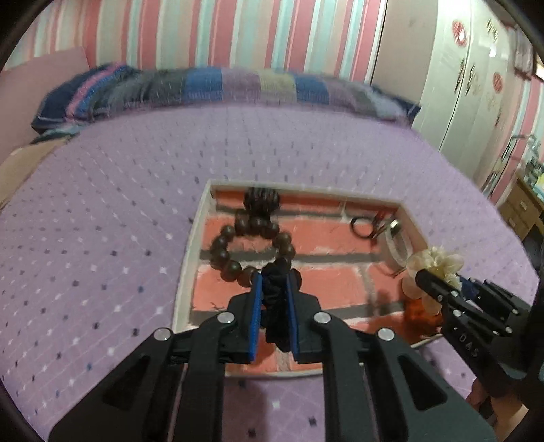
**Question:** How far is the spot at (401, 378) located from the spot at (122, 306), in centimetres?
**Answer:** 24.7 centimetres

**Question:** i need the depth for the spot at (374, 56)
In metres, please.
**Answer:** 1.147 metres

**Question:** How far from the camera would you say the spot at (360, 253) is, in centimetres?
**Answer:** 27.4 centimetres

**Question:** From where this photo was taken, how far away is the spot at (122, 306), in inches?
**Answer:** 6.9 inches

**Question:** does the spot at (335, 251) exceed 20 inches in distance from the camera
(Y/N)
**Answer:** N

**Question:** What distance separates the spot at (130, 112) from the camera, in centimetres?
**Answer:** 65.7 centimetres

